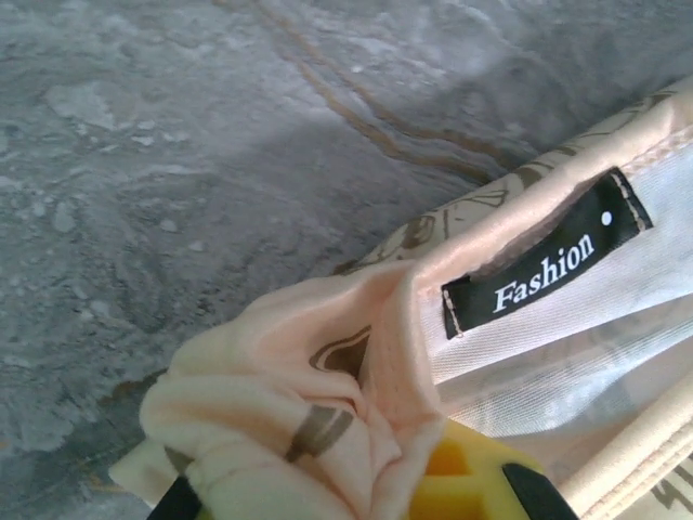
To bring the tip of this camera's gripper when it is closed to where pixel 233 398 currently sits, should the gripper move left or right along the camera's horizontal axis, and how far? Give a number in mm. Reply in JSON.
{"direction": "left", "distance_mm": 21}

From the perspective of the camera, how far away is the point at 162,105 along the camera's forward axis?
8.2 centimetres

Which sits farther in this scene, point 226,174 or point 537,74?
point 537,74

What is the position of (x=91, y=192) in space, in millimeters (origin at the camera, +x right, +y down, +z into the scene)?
(-49, -13, 80)

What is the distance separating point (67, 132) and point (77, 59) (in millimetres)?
13

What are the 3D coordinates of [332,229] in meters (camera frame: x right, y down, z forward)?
(-0.004, -0.007, 0.101)

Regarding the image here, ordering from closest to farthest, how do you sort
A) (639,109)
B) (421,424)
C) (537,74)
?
(421,424) → (639,109) → (537,74)

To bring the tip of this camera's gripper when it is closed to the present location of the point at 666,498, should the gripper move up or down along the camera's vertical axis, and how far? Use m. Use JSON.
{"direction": "down", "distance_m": 0.019}

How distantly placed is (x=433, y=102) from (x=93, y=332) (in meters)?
0.092

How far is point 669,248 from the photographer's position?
94 mm

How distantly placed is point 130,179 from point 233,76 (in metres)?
0.029

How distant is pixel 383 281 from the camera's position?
0.262ft

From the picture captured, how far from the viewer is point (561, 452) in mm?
91

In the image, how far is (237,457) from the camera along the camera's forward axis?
0.212ft

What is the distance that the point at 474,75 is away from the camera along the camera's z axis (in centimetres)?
10.9

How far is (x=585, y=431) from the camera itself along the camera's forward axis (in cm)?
9.4

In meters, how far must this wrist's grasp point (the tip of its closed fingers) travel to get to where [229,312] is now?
0.037

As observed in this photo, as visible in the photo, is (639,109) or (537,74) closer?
(639,109)

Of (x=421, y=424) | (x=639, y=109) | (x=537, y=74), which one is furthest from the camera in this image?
(x=537, y=74)

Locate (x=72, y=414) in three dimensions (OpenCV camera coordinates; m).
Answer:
(-0.057, 0.031, 0.085)

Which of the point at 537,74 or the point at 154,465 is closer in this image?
the point at 154,465

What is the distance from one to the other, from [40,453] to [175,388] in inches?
1.41

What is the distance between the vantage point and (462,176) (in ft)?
0.371

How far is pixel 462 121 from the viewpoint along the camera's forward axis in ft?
0.361

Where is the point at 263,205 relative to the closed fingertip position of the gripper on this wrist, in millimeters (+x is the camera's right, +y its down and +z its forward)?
(-21, -47, 1)
